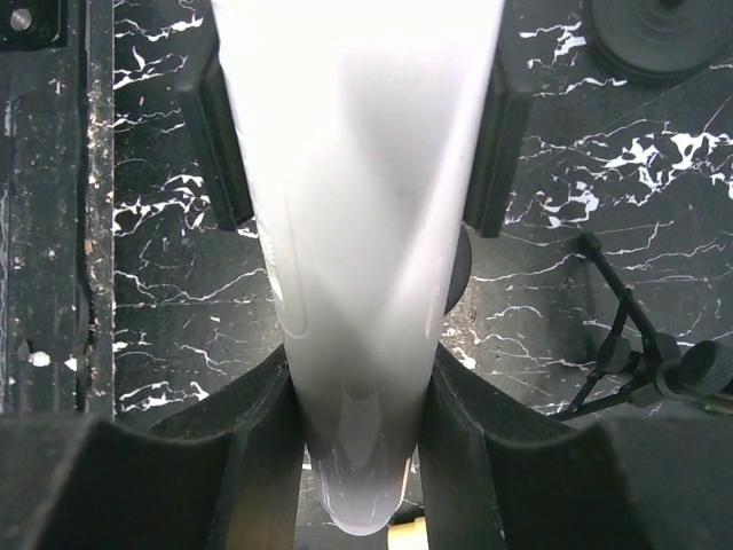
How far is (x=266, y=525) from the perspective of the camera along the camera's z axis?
0.252ft

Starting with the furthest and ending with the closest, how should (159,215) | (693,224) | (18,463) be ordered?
(159,215) → (693,224) → (18,463)

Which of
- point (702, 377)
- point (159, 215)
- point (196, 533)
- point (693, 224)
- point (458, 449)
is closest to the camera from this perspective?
point (196, 533)

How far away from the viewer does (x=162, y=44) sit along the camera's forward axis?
38.8cm

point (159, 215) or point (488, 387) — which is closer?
point (488, 387)

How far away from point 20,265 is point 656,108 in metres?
0.54

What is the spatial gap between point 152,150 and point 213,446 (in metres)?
0.39

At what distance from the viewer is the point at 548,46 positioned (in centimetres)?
35.0

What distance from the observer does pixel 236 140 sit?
0.07m

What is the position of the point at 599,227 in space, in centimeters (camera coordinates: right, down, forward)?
(17.4, -3.9, 33.5)

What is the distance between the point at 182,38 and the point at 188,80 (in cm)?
39.1

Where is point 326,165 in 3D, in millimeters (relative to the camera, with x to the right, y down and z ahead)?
(-6, -16, 63)

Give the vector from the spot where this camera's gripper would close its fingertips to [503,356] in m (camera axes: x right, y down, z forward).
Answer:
(0.103, 0.038, 0.186)

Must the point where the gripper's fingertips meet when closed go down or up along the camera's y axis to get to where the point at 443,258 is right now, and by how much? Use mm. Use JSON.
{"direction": "up", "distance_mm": 23}

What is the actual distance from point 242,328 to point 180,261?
0.08 m

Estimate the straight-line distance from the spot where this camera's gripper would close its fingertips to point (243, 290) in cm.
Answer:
23.4

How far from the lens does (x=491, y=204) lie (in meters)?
0.08

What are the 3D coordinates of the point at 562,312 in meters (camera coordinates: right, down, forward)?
(0.146, 0.024, 0.333)

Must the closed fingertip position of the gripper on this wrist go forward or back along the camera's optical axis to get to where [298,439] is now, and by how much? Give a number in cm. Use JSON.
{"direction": "back", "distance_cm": 3.8}

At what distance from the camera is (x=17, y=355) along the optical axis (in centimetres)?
37.8

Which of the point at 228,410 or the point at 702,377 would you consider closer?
the point at 228,410

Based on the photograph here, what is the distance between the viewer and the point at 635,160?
336mm

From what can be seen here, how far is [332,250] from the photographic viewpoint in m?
0.07

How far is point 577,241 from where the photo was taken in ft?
1.10

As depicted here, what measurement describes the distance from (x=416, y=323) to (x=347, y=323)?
0.01m

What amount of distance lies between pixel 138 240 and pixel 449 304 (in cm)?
26.3

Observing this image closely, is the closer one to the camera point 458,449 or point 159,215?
point 458,449
